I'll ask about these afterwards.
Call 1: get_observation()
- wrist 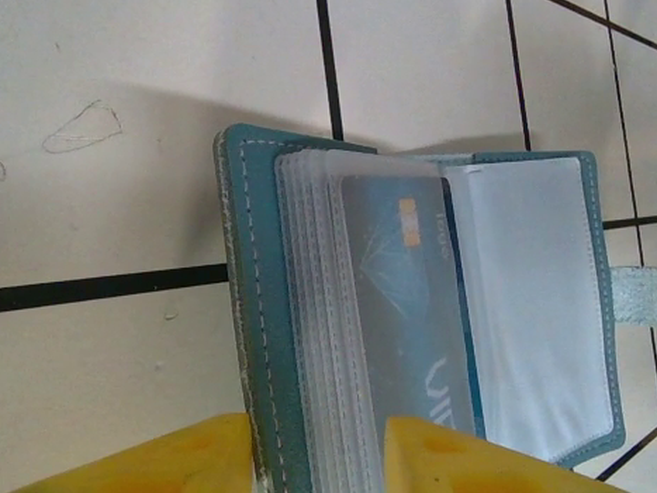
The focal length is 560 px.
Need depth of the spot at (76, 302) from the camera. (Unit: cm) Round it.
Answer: 10 cm.
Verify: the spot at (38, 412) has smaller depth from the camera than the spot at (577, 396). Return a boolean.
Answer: True
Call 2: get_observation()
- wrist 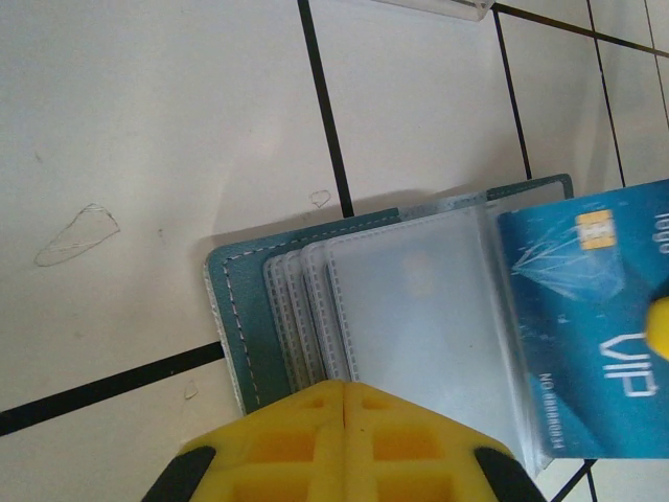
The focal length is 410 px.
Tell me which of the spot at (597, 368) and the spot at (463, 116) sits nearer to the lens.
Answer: The spot at (597, 368).
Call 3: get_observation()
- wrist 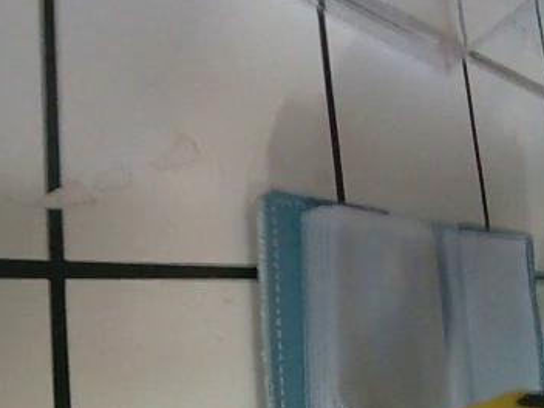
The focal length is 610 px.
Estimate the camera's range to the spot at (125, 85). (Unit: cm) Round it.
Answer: 15 cm.
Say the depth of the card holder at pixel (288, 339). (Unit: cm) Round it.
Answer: 16 cm.
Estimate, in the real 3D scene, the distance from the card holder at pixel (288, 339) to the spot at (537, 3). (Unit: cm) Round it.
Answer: 29 cm.
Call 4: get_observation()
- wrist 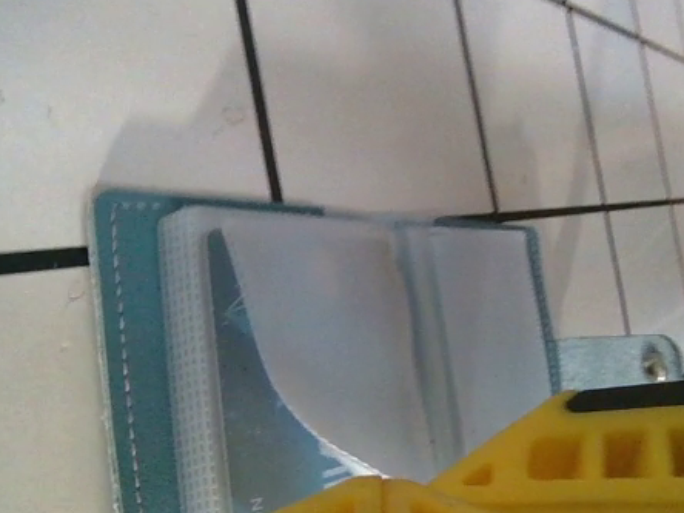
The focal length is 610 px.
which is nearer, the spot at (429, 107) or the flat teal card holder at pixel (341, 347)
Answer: The flat teal card holder at pixel (341, 347).
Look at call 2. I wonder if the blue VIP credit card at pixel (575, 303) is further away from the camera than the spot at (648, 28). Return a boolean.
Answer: False
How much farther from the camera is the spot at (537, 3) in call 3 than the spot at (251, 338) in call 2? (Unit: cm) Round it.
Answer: 28 cm.
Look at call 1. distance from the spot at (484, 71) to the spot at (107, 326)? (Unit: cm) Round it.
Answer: 15 cm.
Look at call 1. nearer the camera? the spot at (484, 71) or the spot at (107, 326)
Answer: The spot at (107, 326).
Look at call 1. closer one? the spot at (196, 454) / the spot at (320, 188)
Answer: The spot at (196, 454).
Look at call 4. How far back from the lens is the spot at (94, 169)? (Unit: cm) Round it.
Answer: 12 cm.
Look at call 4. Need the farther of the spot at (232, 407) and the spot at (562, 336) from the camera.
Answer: The spot at (562, 336).
